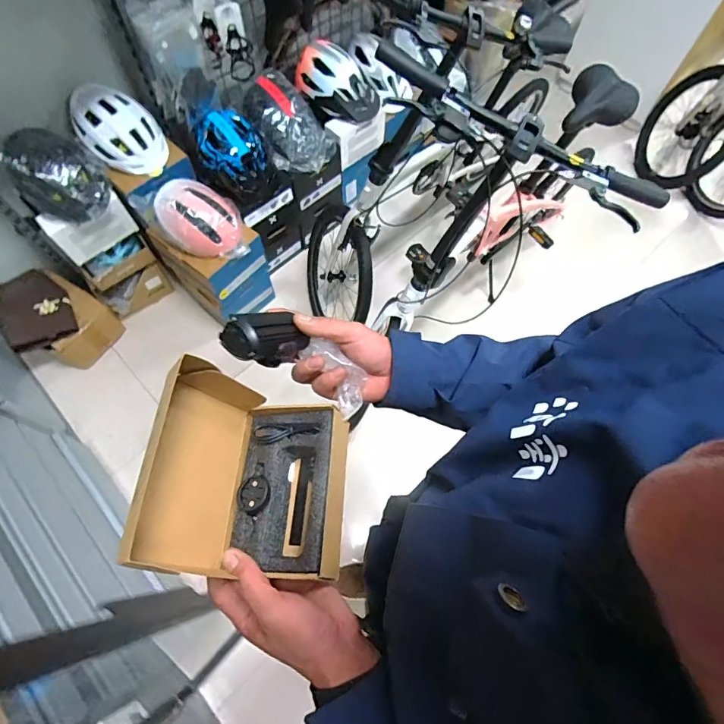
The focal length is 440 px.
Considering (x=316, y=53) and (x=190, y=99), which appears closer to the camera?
(x=190, y=99)

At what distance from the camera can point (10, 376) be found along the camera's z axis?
4.389 ft

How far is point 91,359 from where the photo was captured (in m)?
1.51

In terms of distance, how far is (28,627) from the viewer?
67.6cm

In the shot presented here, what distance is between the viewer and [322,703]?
346 millimetres

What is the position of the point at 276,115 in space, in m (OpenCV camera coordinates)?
(-0.279, -0.805, 1.423)

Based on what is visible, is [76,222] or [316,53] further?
[316,53]

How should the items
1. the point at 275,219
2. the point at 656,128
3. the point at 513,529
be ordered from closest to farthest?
1. the point at 513,529
2. the point at 275,219
3. the point at 656,128

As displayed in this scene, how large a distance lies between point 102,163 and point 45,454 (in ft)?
2.76

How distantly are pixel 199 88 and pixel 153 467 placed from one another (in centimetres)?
129.3

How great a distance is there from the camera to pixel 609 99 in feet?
3.56

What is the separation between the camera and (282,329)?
0.43 m

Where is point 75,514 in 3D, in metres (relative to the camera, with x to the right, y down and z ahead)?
(-0.712, 0.378, 1.082)

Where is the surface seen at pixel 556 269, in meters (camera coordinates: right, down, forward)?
(0.826, -0.395, 1.847)

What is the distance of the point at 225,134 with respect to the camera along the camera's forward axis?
54.03 inches

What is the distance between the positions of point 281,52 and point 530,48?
0.99 metres

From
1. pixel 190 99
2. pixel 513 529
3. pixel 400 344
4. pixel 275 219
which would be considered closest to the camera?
pixel 513 529

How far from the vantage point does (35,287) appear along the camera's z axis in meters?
1.46

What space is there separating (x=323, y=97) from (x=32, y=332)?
1.25 metres

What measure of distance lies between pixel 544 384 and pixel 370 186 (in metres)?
1.05

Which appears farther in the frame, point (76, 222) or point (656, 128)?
point (656, 128)

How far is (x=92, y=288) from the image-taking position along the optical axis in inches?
60.93

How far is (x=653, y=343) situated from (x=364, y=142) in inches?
63.82
